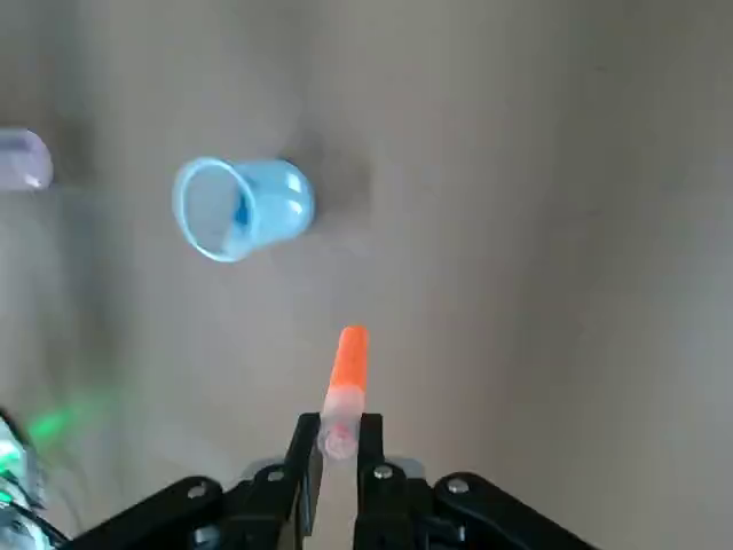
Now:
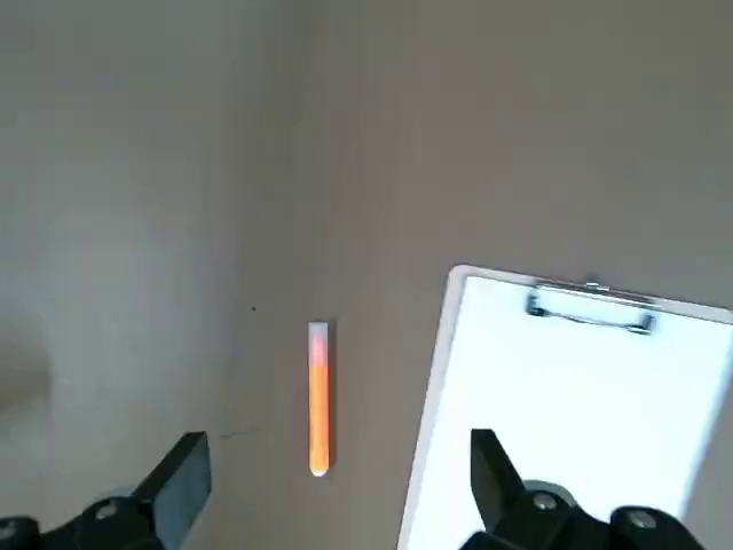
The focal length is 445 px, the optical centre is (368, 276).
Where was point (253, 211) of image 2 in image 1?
out of view
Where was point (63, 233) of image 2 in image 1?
[383, 18]
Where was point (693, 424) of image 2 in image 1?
out of view
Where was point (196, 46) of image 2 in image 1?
out of view
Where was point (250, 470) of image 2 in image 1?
[575, 262]
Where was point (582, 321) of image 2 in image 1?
out of view
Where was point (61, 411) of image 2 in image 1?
[377, 208]
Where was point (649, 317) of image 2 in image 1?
out of view
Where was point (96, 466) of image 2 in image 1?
[409, 262]
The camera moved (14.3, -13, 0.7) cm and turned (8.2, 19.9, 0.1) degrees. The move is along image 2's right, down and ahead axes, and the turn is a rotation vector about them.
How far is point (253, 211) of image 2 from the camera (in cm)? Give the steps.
In image 1: out of view, so can't triangulate
Estimated depth ~ 36.8 cm
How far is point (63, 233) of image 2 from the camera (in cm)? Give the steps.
In image 1: (383, 18)
Lens distortion: small
Without the rotation = (383, 18) rotated by (-8.2, -19.9, -0.1) degrees = (228, 88)
Shift in x = 228 - 63 = 165 px
Pixels from centre = 228 - 368 = -140 px
Depth = (focal length * move right - pixels from centre * move ahead) / shift = (445 * 14.3 - (-140) * 0.7) / 165 = (6363.5 - (-98)) / 165 = 6461.5 / 165 = 39.2 cm
